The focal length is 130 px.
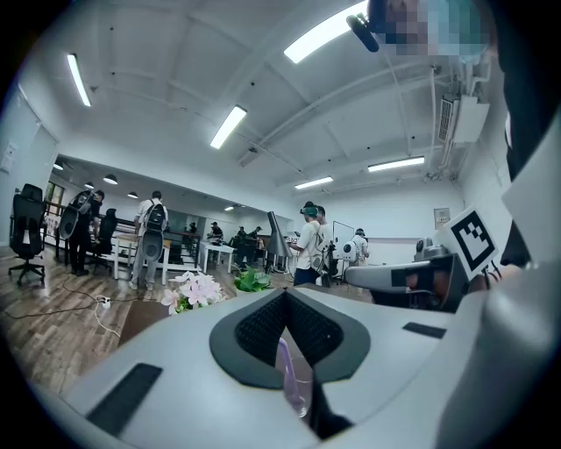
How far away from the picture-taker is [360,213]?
11.964 feet

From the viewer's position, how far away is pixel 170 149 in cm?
243.9

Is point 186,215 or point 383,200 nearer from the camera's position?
point 383,200

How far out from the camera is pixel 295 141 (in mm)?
2841

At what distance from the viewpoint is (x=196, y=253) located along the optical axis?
9.832 ft

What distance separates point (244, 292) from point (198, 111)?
3.492 meters

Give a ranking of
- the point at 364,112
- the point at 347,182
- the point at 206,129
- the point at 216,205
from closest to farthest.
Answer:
the point at 364,112, the point at 206,129, the point at 347,182, the point at 216,205

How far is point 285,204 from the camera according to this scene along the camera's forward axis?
507.4 cm

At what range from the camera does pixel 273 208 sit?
4670 millimetres

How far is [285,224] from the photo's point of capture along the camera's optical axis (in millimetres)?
5417

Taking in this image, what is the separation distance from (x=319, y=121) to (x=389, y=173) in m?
2.336

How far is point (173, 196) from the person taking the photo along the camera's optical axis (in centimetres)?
420.9

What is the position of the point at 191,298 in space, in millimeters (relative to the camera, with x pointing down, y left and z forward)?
(189, 228, 268)

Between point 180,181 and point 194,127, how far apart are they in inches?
53.19

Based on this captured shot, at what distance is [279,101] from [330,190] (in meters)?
2.995

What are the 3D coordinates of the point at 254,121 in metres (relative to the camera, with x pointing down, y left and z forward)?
(-2.228, 0.601, 2.430)

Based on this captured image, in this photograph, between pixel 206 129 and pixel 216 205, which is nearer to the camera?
pixel 206 129
